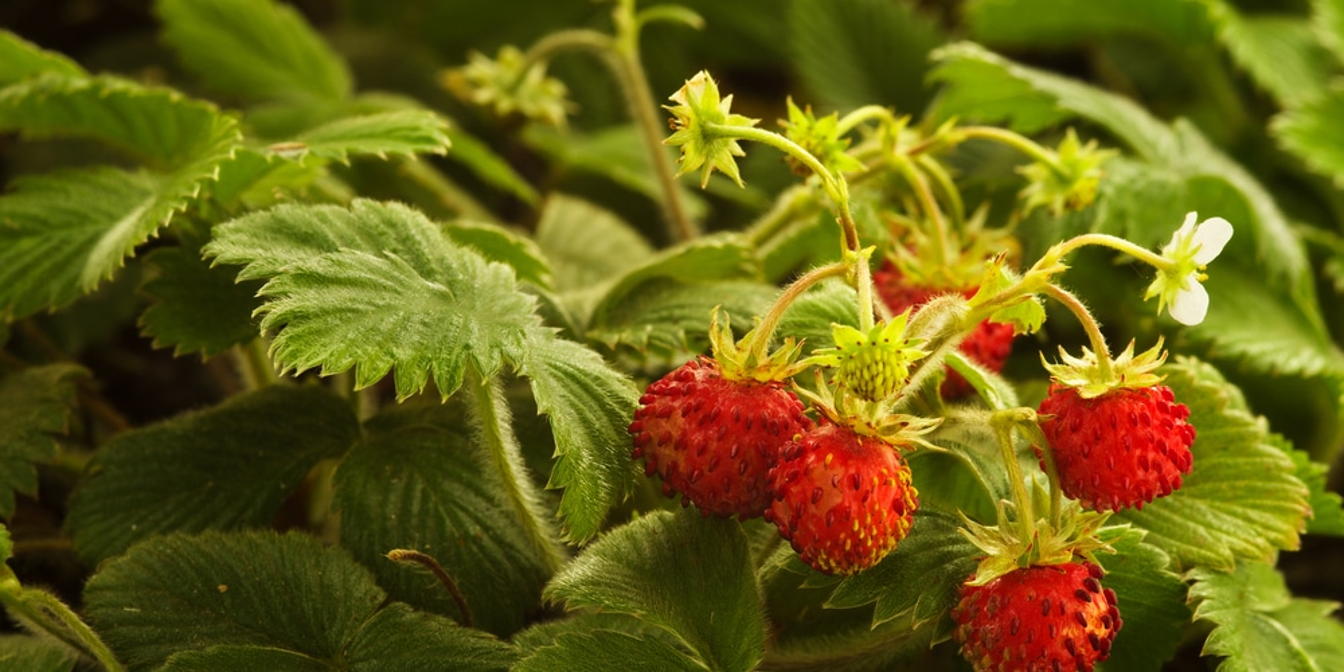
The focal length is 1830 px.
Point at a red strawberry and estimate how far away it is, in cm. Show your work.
Location: (715, 436)
Endpoints: (631, 422), (778, 449)
Span in pixels = sqrt((778 - 631)^2 + (449 - 422)^2) = 149 px
Physical span: about 1.2 cm
Distance = focal length * physical span / span in pixels = 1830 * 1.2 / 149 = 14.7 cm
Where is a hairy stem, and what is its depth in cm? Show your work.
Location: (511, 467)
Endpoints: (468, 367), (554, 569)
Span in pixels = sqrt((554 - 468)^2 + (569 - 367)^2) = 220 px
Physical span: about 1.9 cm
Distance = focal length * physical span / span in pixels = 1830 * 1.9 / 220 = 15.8 cm
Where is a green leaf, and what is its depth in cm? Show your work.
Location: (375, 295)
Endpoints: (206, 246), (523, 338)
Span in pixels = sqrt((523 - 206)^2 + (338 - 246)^2) = 330 px
Physical span: about 2.7 cm
Distance = focal length * physical span / span in pixels = 1830 * 2.7 / 330 = 15.0 cm
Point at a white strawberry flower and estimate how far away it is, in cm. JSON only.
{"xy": [1188, 268], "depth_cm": 14.0}
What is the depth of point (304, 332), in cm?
14.5
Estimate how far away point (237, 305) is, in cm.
17.1
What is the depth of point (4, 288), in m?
0.176
